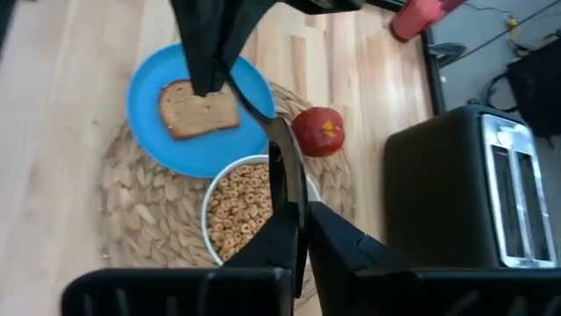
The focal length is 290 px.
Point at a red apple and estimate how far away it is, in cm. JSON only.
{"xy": [317, 130], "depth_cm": 38.5}
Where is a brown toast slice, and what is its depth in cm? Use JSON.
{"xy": [179, 114], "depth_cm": 38.3}
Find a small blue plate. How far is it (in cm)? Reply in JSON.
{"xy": [154, 96], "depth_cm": 37.5}
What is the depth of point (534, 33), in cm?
245.0
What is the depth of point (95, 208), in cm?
34.2
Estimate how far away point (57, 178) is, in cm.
33.8
